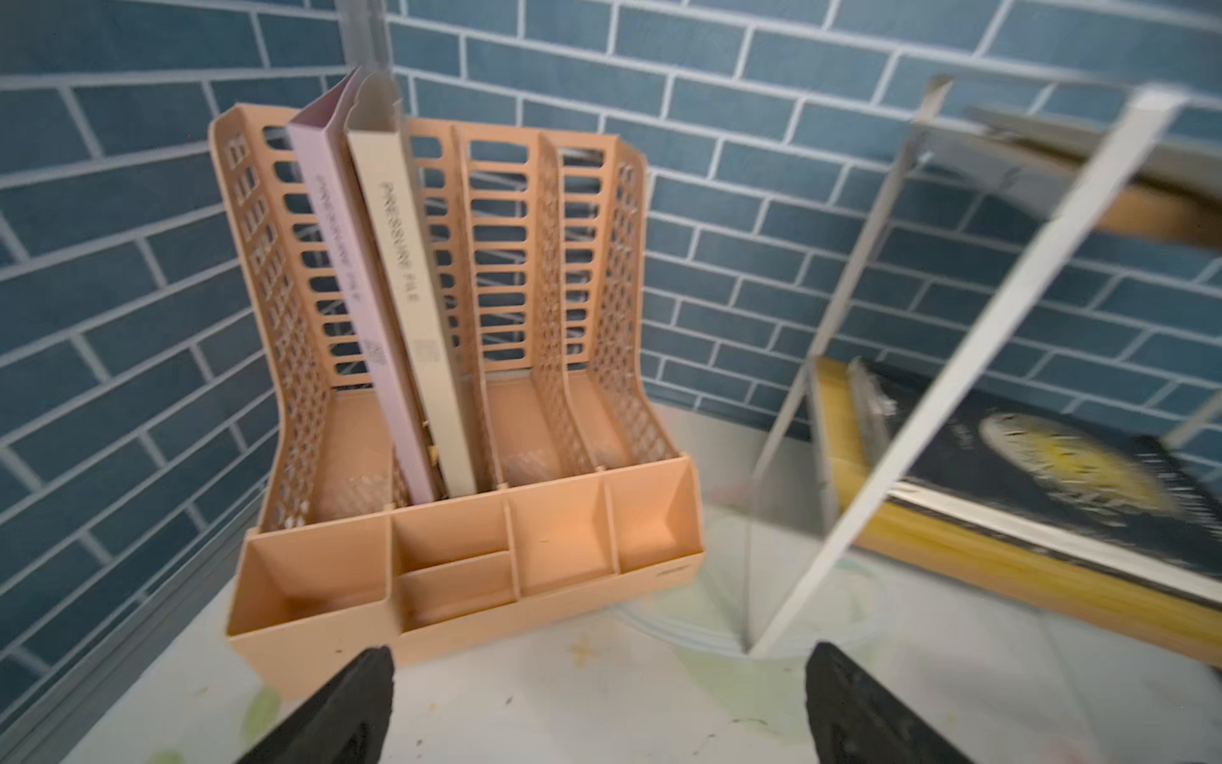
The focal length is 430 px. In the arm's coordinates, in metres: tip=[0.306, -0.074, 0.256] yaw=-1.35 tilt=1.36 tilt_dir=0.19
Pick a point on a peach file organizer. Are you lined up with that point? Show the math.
Peach file organizer: pixel (426, 555)
Spot straight below the gripper: below the picture
Gap right in the picture ≈ -0.102 m
Gap up in the picture ≈ 0.155 m
Picture right, in the arm's axes = (cos(yaw), sin(yaw)) = (cos(-1.35), sin(-1.35)) = (0.219, -0.976)
Picture up, in the arm's axes = (-sin(yaw), cos(yaw)) = (0.976, 0.219)
Move = gap right × picture right + gap up × picture up = -0.102 × (0.219, -0.976) + 0.155 × (0.976, 0.219) = (0.129, 0.133) m
Target = tip + move = (0.306, -0.074) + (0.129, 0.133) = (0.435, 0.059) m
Length of the move = √(0.129² + 0.133²) = 0.185 m
Lined up (within 0.02 m)? 0.185 ≥ 0.02, so no
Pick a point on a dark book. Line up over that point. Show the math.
Dark book: pixel (1084, 491)
Spot straight below the gripper: below the picture
Gap right in the picture ≈ 0.339 m
Gap up in the picture ≈ 0.145 m
Picture right, in the arm's axes = (cos(yaw), sin(yaw)) = (cos(-1.35), sin(-1.35)) = (0.219, -0.976)
Picture up, in the arm's axes = (-sin(yaw), cos(yaw)) = (0.976, 0.219)
Move = gap right × picture right + gap up × picture up = 0.339 × (0.219, -0.976) + 0.145 × (0.976, 0.219) = (0.216, -0.299) m
Target = tip + move = (0.306, -0.074) + (0.216, -0.299) = (0.522, -0.373) m
Length of the move = √(0.216² + (-0.299)²) = 0.369 m
Lined up before moving (within 0.02 m)? 0.369 ≥ 0.02, so no
